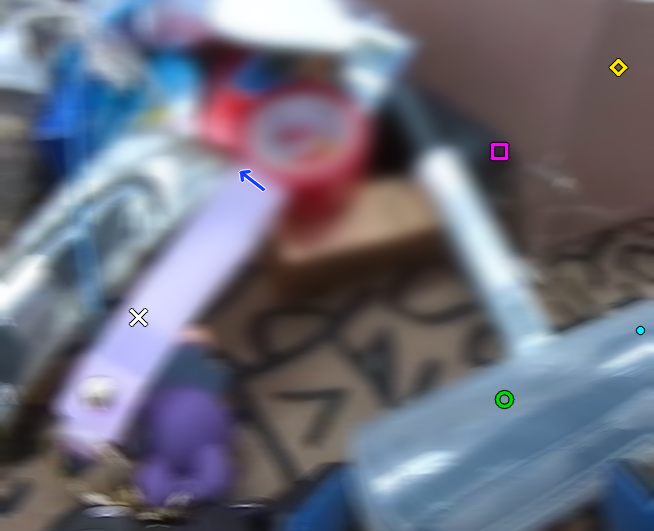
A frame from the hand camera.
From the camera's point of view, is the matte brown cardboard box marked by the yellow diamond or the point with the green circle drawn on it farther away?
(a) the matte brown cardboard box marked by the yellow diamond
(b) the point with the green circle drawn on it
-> a
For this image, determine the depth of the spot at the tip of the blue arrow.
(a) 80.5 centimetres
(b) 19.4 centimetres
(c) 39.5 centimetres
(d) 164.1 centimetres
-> b
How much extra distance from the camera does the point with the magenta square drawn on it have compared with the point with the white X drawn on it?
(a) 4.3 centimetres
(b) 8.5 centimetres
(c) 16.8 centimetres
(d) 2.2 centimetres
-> b
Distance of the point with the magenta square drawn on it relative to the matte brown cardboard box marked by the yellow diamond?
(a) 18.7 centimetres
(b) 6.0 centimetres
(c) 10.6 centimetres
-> b
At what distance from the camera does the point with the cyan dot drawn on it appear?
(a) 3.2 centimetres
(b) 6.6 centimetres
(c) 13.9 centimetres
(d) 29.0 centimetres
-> c
